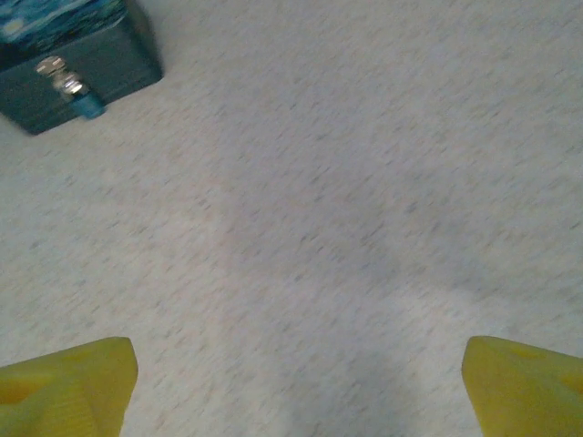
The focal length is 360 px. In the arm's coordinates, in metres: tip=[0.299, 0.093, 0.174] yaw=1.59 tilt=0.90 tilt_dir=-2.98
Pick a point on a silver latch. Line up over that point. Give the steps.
Silver latch: at (55, 68)
Where the gripper would land: (341, 373)
Gap right in the picture ≈ -0.246 m
Gap up in the picture ≈ 0.265 m
Picture right, in the arm's axes = (cos(yaw), sin(yaw)) = (cos(1.59), sin(1.59)) = (-0.019, 1.000)
Picture up, in the arm's axes = (-sin(yaw), cos(yaw)) = (-1.000, -0.019)
Move = gap right · picture right + gap up · picture up = -0.246 · (-0.019, 1.000) + 0.265 · (-1.000, -0.019) = (-0.260, -0.251) m
Target = tip + move = (0.299, 0.093) + (-0.260, -0.251) = (0.039, -0.158) m
Length of the move = √((-0.260)² + (-0.251)²) = 0.361 m
Lined up already (within 0.02 m)? 0.361 ≥ 0.02, so no
